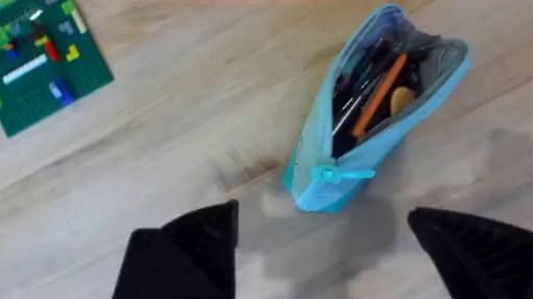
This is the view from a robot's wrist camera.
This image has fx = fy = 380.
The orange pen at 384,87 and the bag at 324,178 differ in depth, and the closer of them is the bag.
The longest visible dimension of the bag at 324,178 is 9.1 inches.
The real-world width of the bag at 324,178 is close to 3.8 inches.
